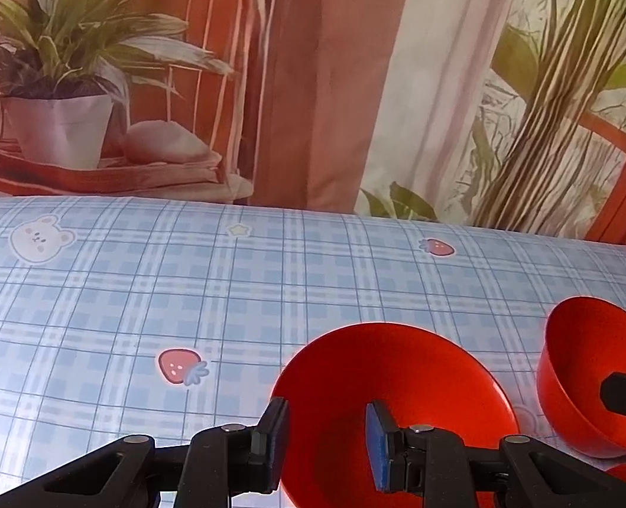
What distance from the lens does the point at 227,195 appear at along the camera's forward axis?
48.0cm

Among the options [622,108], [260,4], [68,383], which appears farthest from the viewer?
[622,108]

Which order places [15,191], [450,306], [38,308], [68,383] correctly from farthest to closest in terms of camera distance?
[15,191]
[450,306]
[38,308]
[68,383]

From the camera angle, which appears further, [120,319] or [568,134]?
[568,134]

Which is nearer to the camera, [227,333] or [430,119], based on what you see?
[227,333]

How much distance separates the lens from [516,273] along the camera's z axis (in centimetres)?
35.0

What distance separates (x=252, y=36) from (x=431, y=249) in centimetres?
24.6

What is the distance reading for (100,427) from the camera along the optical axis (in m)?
0.204

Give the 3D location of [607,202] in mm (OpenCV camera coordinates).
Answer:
(346, -70, 434)

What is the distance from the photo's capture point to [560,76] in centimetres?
35.9

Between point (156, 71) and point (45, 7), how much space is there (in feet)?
0.465

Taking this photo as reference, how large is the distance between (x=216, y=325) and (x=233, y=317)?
13mm

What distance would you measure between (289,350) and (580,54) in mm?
381

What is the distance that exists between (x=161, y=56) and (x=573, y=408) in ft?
1.385

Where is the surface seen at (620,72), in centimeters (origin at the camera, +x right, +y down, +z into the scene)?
(31.0, -19.6, 34.1)

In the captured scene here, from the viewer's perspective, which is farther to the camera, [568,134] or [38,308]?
[568,134]

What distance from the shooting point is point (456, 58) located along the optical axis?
367mm

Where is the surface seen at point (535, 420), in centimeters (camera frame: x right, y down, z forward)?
(14.3, 10.4, 24.1)

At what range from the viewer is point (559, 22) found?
0.324 meters

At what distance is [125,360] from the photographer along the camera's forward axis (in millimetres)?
238

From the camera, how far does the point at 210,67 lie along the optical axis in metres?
0.376

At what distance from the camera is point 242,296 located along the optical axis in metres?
0.289

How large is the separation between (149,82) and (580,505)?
0.440 meters
